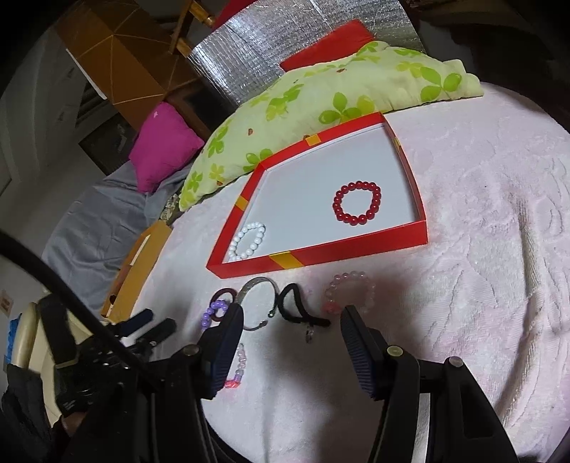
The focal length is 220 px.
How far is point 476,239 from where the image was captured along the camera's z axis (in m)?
0.14

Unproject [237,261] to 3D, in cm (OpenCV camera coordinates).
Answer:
(-5.9, 1.3, 24.7)

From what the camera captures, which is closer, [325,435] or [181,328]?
[325,435]

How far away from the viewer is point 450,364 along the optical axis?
60 mm

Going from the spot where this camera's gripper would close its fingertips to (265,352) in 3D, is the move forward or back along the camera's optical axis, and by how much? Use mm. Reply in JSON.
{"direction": "forward", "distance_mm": 61}

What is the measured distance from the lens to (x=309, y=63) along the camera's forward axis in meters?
0.64

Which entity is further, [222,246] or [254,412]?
[222,246]

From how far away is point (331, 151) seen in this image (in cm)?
33.6

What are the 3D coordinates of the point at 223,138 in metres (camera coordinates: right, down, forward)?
(-0.178, -0.305, 0.517)

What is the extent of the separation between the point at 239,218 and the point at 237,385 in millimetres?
255

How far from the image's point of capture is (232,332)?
9.8 centimetres

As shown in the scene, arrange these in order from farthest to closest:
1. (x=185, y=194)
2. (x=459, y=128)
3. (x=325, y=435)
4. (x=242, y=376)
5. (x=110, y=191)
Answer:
(x=110, y=191), (x=185, y=194), (x=459, y=128), (x=242, y=376), (x=325, y=435)

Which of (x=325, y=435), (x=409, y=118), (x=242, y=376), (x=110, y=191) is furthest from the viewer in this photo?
(x=110, y=191)

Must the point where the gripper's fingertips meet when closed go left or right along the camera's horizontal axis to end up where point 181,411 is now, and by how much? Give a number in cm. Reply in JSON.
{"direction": "left", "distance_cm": 3.2}

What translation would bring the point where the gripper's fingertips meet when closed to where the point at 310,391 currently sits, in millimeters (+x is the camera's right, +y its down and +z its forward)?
(16, 73, 16)

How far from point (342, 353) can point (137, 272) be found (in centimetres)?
61.1

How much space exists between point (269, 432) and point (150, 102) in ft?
4.18

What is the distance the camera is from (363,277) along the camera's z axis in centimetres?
18.0

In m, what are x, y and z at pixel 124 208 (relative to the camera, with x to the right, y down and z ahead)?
(-0.703, -0.180, 0.733)

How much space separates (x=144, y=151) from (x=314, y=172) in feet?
3.00

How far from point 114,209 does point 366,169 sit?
3.197 ft

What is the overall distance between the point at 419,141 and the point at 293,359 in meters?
0.32

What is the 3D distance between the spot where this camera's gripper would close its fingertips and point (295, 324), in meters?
0.07

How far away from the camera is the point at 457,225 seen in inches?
6.01

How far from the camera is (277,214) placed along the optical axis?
310mm

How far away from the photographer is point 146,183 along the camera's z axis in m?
0.78
